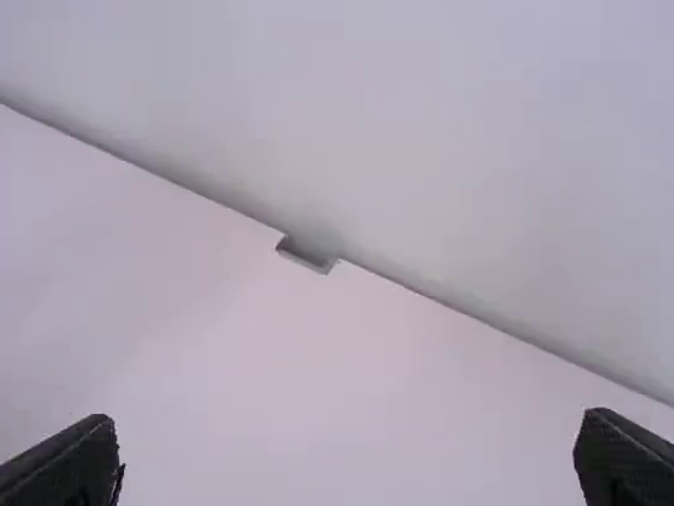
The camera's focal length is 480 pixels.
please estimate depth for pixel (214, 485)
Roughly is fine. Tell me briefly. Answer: About 35 centimetres.
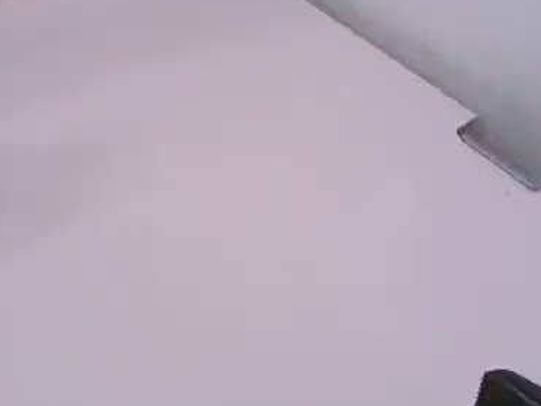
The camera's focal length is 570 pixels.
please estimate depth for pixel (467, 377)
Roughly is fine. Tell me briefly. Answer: About 29 centimetres.
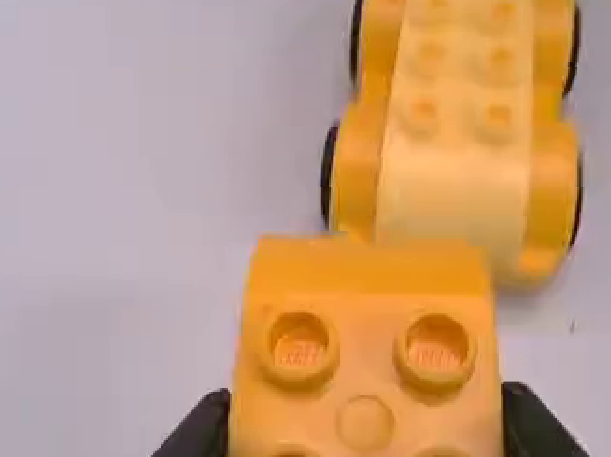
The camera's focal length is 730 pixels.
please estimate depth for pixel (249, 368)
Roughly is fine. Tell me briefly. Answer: About 9 centimetres.
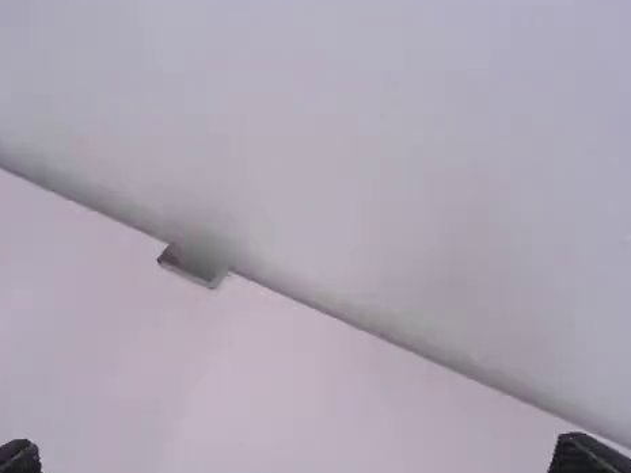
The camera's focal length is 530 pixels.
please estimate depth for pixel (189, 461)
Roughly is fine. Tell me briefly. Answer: About 38 centimetres.
